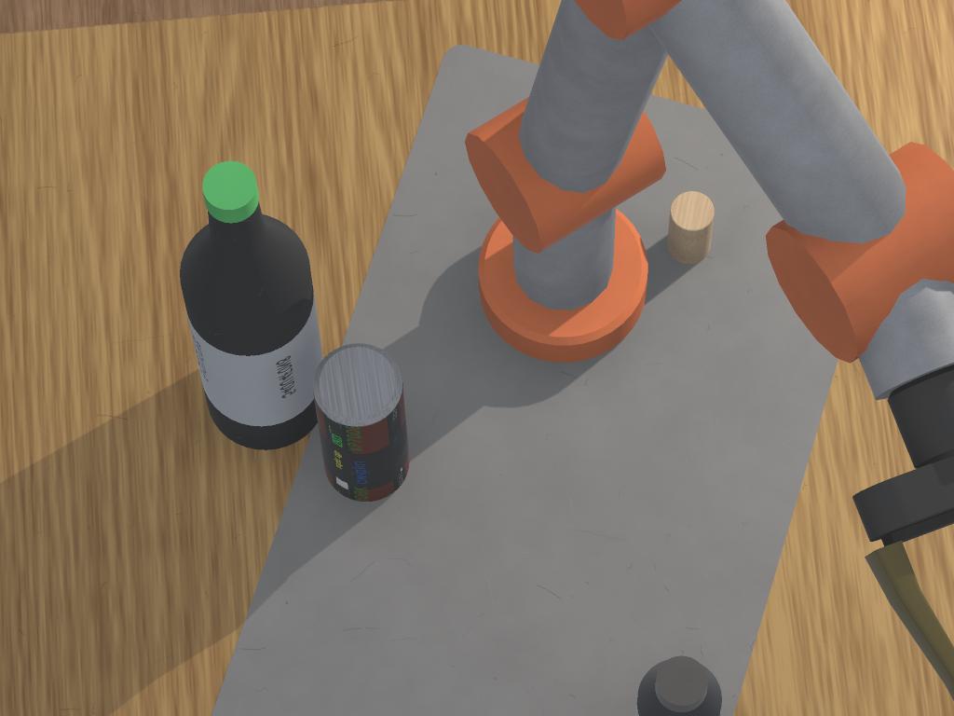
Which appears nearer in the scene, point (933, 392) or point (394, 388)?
point (933, 392)

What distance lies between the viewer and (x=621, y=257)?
2.25 meters

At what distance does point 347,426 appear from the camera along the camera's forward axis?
6.898 feet

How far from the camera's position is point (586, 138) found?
77.39 inches

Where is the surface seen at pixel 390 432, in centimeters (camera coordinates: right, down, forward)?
(-5.1, 4.4, 213.0)

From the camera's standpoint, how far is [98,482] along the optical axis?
2.23 meters

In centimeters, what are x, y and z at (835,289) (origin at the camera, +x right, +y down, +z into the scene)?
(18.1, -3.5, 180.3)

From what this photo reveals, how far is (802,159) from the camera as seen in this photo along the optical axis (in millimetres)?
1777

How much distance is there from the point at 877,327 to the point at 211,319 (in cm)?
43.2

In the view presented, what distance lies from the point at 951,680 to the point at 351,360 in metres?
0.47

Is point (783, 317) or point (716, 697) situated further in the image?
point (783, 317)

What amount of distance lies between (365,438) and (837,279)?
0.41 meters

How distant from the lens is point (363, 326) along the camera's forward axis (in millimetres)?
2267

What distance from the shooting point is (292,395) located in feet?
7.12

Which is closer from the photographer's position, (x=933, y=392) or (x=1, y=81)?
(x=933, y=392)

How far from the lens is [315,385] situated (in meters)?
2.11

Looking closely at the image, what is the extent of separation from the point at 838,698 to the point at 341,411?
0.35 meters
